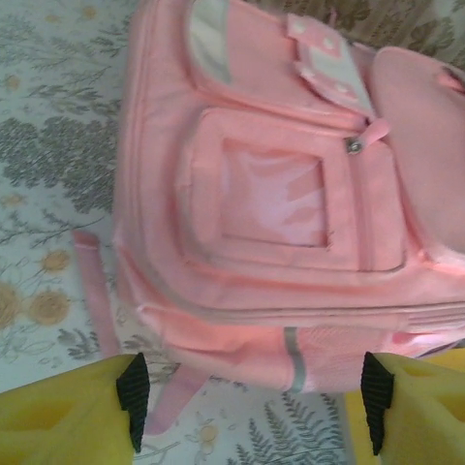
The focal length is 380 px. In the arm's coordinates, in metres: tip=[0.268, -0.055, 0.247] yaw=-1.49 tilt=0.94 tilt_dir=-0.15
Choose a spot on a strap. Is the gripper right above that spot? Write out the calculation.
Strap: at (188, 380)
Spot straight below the gripper: (167, 403)
Error right in the image: about 0.015 m
Error up in the image: about 0.018 m
Image right, in the arm's axes = (cos(yaw), sin(yaw)) = (cos(-1.49), sin(-1.49)) = (0.081, -0.997)
Image up, in the arm's axes = (-sin(yaw), cos(yaw)) = (0.997, 0.081)
Move = error right * image right + error up * image up = 0.015 * (0.081, -0.997) + 0.018 * (0.997, 0.081) = (0.019, -0.013) m
New position = tip + move = (0.268, -0.055) + (0.019, -0.013) = (0.287, -0.068) m
Distance to move = sqrt(0.019^2 + (-0.013)^2) = 0.023 m
Lined up (within 0.02 m)? 0.023 >= 0.02, so no
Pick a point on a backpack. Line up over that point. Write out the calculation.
Backpack: at (329, 202)
Spot straight below the gripper: (167, 403)
Error right in the image: about 0.088 m
Error up in the image: about 0.121 m
Image right, in the arm's axes = (cos(yaw), sin(yaw)) = (cos(-1.49), sin(-1.49)) = (0.081, -0.997)
Image up, in the arm's axes = (-sin(yaw), cos(yaw)) = (0.997, 0.081)
Move = error right * image right + error up * image up = 0.088 * (0.081, -0.997) + 0.121 * (0.997, 0.081) = (0.128, -0.078) m
New position = tip + move = (0.268, -0.055) + (0.128, -0.078) = (0.396, -0.133) m
Distance to move = sqrt(0.128^2 + (-0.078)^2) = 0.150 m
Already lined up (within 0.02 m)? 0.150 >= 0.02, so no
